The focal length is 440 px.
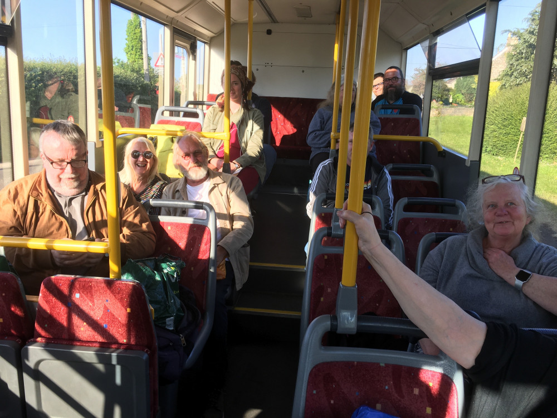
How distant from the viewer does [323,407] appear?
4.28ft

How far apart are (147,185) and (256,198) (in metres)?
1.82

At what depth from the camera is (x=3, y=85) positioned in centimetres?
312

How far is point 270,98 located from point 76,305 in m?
6.62

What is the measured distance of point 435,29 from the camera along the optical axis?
5.38m

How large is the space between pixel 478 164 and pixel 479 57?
0.94m

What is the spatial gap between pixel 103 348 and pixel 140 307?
0.20 m

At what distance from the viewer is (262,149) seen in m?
4.48

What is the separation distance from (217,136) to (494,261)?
7.18ft

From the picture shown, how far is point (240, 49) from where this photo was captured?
321 inches

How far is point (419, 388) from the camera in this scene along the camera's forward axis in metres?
1.27

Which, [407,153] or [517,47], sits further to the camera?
[407,153]

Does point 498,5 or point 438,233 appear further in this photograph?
point 498,5

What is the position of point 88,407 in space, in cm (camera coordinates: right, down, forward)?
(-68, 71, 159)

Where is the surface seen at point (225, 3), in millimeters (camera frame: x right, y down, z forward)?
(-426, -1664, 3572)

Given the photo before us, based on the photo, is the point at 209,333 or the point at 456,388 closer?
the point at 456,388

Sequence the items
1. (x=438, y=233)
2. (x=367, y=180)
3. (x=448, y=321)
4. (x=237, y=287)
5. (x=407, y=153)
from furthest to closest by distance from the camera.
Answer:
1. (x=407, y=153)
2. (x=367, y=180)
3. (x=237, y=287)
4. (x=438, y=233)
5. (x=448, y=321)

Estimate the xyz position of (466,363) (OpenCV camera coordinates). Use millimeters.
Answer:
(475, 391, 1117)

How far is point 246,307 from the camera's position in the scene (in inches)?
131

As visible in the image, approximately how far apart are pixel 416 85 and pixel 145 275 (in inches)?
219

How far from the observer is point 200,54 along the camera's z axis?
7906mm

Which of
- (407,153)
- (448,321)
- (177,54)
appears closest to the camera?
(448,321)

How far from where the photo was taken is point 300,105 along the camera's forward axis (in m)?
7.62
